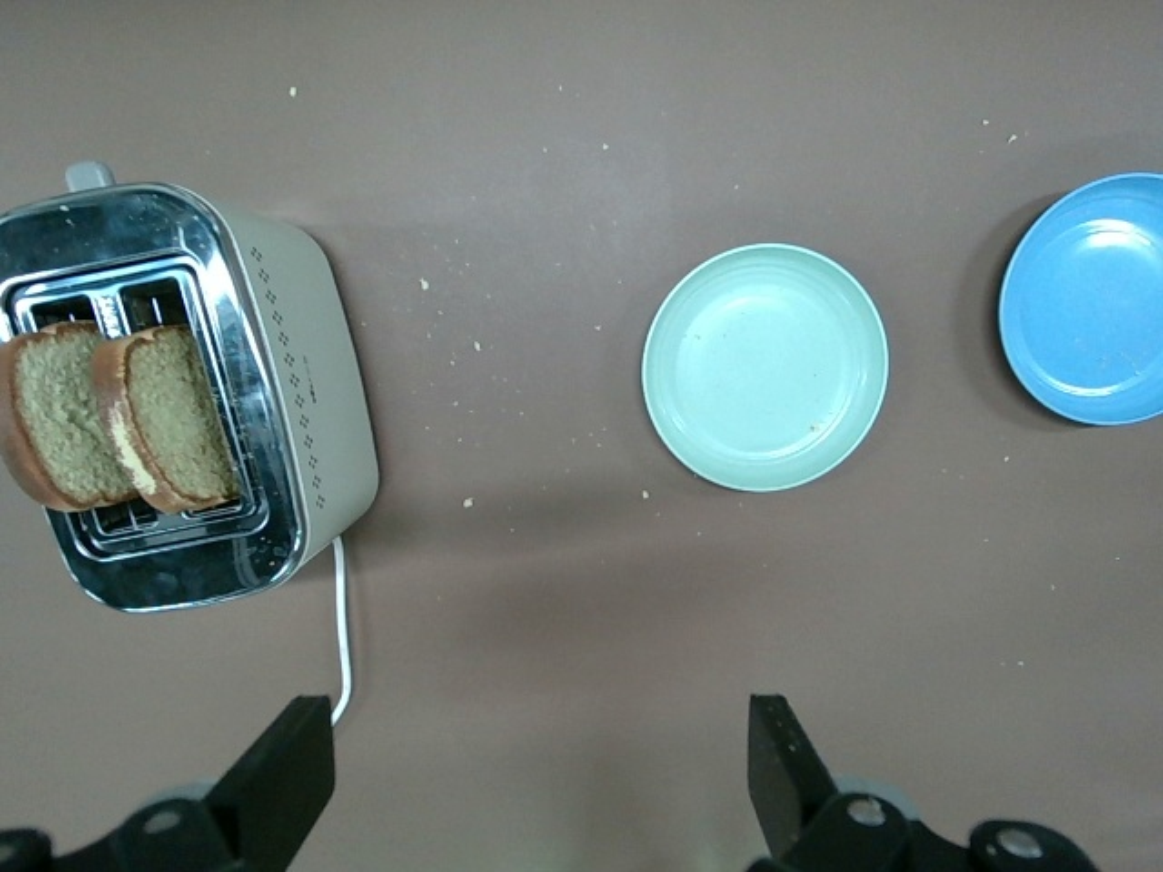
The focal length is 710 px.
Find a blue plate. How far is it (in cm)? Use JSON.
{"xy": [1091, 302], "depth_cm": 56.5}
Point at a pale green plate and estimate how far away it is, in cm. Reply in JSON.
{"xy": [765, 367], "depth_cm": 57.6}
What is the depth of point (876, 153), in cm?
55.6
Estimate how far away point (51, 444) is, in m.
0.377
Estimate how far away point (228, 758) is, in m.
0.639
